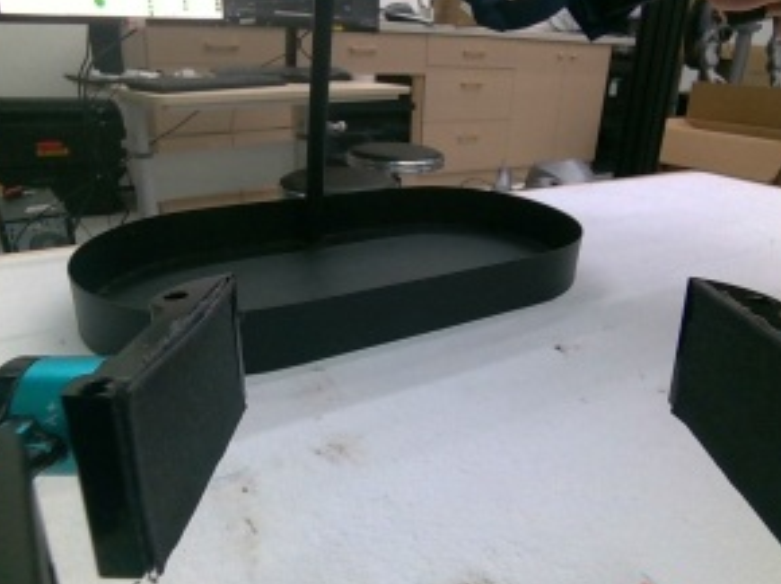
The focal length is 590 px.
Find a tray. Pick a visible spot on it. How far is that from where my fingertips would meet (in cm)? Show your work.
Where the fingertips would meet: at (451, 321), depth ≈ 11.4 cm
Tray: at (370, 267), depth ≈ 37.6 cm
Ahead = object depth - fingertip depth = 37.6 - 11.4 = 26.2 cm
Right of the fingertips ≈ -3.0 cm
Down from the fingertips ≈ -1.7 cm
Total distance = √(ahead² + right² + down²) = √(26.2² + (-3.0)² + (-1.7)²) = 26.4 cm
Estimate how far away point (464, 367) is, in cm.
26.8
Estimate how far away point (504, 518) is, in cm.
18.4
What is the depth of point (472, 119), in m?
2.435
